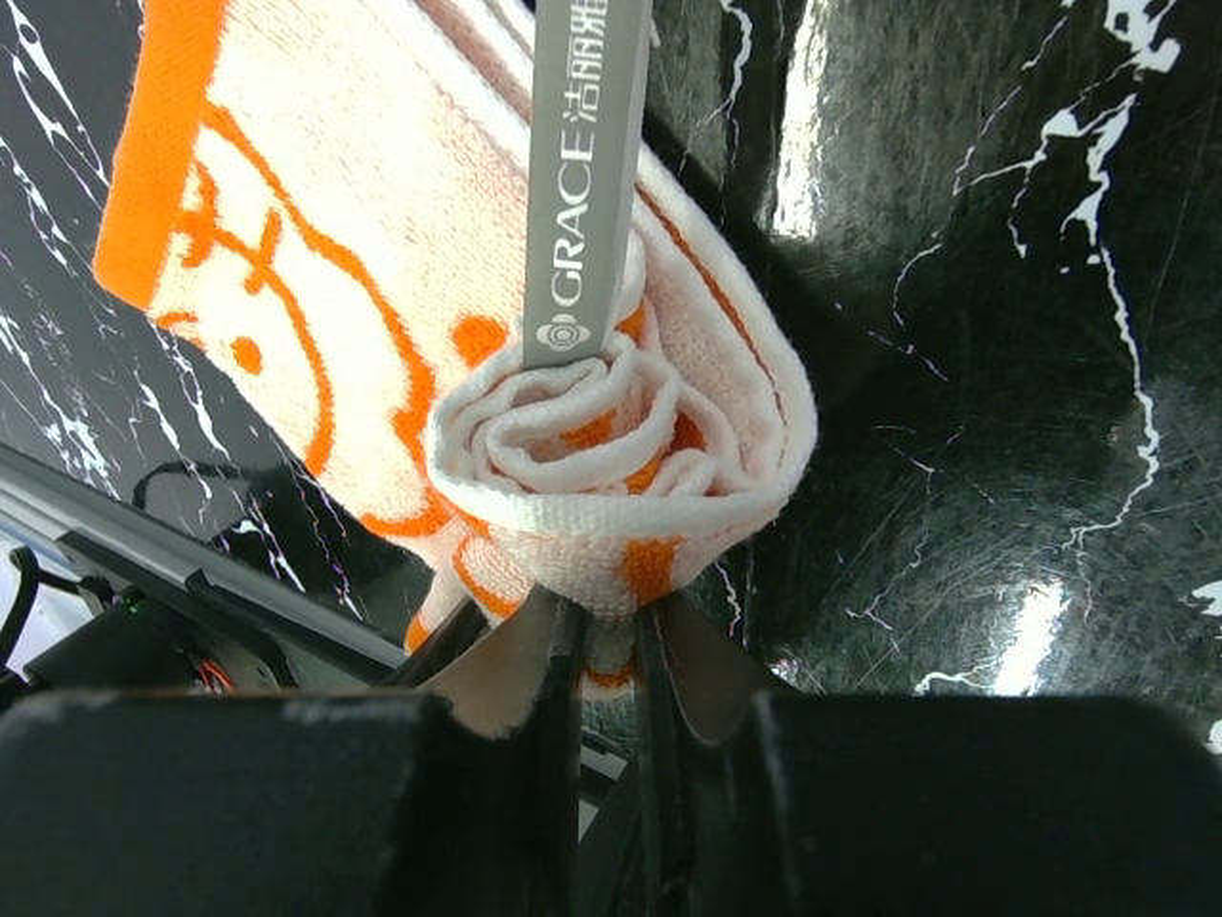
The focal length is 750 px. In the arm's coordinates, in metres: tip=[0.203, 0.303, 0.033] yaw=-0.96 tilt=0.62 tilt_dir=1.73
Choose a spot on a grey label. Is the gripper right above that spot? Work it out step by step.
Grey label: at (592, 42)
Spot straight below the gripper: (668, 502)
Offset right in the picture: about 0.006 m, after correcting for the viewing angle (in raw pixels, the point is left of the landing spot)
Offset up in the picture: about 0.092 m
Picture right, in the arm's axes = (cos(yaw), sin(yaw)) = (cos(-0.96), sin(-0.96)) = (0.574, -0.819)
Picture up, in the arm's axes = (-sin(yaw), cos(yaw)) = (0.819, 0.574)
Move = offset right * picture right + offset up * picture up = 0.006 * (0.574, -0.819) + 0.092 * (0.819, 0.574) = (0.079, 0.048) m
Goal = tip + move = (0.203, 0.303) + (0.079, 0.048) = (0.282, 0.351) m
Distance to move = sqrt(0.079^2 + 0.048^2) = 0.092 m
Lined up (within 0.02 m)? 0.092 >= 0.02, so no
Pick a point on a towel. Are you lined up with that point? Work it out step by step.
Towel: at (316, 214)
Spot straight below the gripper: (668, 502)
Offset right in the picture: about -0.077 m
Offset up in the picture: about 0.056 m
Picture right, in the arm's axes = (cos(yaw), sin(yaw)) = (cos(-0.96), sin(-0.96)) = (0.574, -0.819)
Picture up, in the arm's axes = (-sin(yaw), cos(yaw)) = (0.819, 0.574)
Move = offset right * picture right + offset up * picture up = -0.077 * (0.574, -0.819) + 0.056 * (0.819, 0.574) = (0.002, 0.095) m
Goal = tip + move = (0.203, 0.303) + (0.002, 0.095) = (0.205, 0.398) m
Distance to move = sqrt(0.002^2 + 0.095^2) = 0.095 m
Lined up (within 0.02 m)? 0.095 >= 0.02, so no
